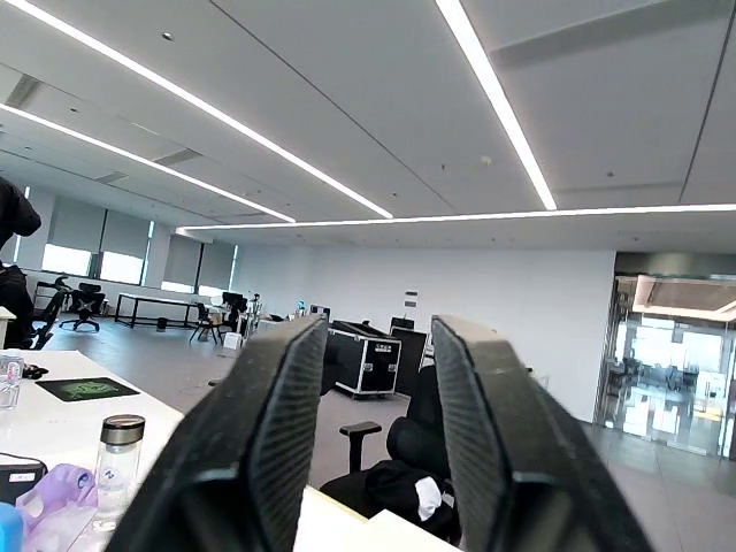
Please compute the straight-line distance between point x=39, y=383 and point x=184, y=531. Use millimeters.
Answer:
1468 mm.
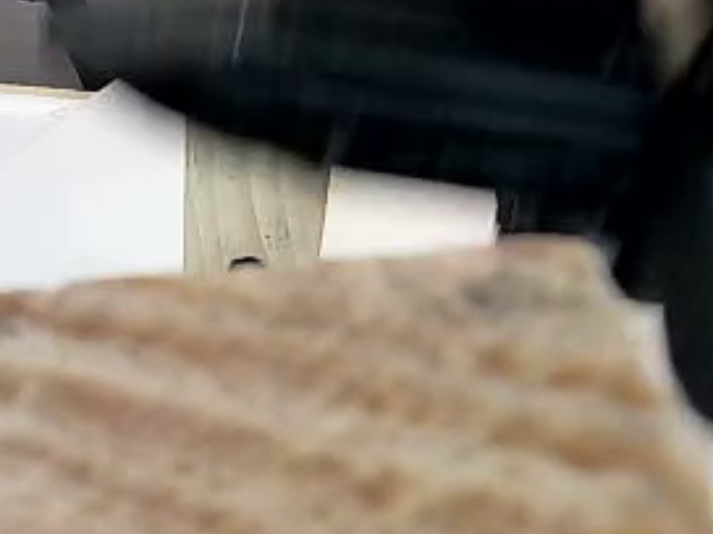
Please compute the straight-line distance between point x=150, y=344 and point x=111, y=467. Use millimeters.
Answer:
11 mm.
